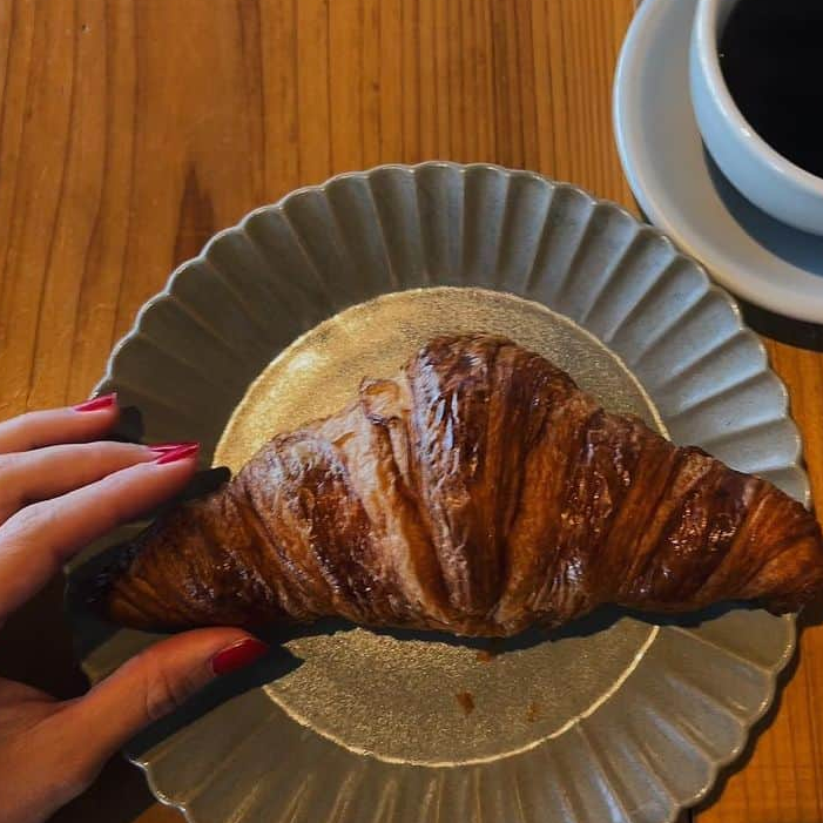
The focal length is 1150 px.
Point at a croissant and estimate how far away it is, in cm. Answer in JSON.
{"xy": [473, 513], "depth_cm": 27.6}
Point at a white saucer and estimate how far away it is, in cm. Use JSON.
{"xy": [762, 237], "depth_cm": 33.1}
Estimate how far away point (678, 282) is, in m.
0.325
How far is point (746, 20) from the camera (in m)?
0.316
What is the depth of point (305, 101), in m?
0.366
